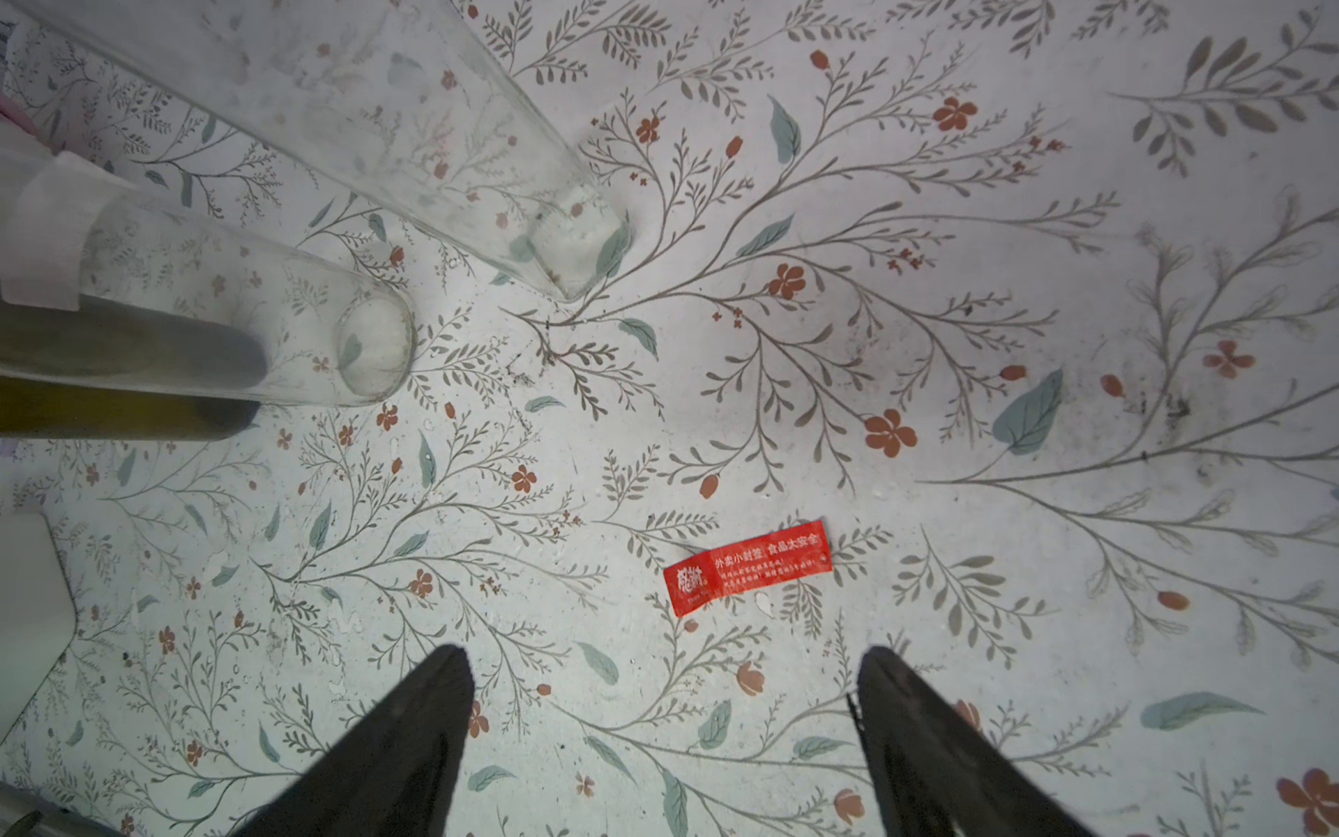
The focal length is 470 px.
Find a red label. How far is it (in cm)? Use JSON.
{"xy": [783, 556], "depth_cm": 20.9}
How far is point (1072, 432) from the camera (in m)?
0.18
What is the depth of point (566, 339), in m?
0.25
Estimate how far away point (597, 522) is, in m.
0.24
